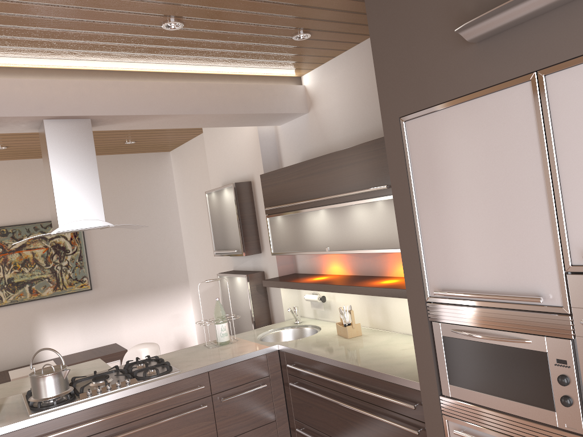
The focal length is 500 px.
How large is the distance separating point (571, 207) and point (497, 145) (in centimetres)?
32

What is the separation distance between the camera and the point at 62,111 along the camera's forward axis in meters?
2.75

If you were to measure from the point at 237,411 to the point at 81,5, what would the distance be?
92.4 inches

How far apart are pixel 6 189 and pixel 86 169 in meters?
2.89

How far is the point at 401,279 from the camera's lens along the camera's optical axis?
2.93m

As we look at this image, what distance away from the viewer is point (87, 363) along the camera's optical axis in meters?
4.12

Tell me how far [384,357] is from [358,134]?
1376mm

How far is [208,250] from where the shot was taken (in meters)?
5.48

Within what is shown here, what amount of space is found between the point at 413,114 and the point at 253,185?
2.28 meters

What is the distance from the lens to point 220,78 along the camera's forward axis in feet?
10.8

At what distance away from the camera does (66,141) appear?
2.82 m

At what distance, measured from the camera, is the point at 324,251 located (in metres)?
3.12

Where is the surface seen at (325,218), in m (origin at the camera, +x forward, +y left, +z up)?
(3.09, -0.21, 0.00)

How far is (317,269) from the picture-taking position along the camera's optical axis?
3.76 m

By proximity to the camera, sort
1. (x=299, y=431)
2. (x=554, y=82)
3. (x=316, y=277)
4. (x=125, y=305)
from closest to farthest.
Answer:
(x=554, y=82) < (x=299, y=431) < (x=316, y=277) < (x=125, y=305)

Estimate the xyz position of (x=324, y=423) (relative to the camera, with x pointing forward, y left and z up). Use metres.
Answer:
(2.90, -0.19, -1.18)

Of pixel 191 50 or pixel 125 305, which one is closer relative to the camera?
pixel 191 50

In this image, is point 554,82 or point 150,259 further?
point 150,259

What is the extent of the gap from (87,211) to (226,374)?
1.26 meters

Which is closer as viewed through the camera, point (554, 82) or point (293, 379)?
point (554, 82)

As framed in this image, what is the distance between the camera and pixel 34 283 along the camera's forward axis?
5.22 m

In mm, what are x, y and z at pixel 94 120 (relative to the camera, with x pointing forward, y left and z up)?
(2945, 1151, 573)

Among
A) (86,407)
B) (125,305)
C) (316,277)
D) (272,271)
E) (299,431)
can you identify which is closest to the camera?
(86,407)
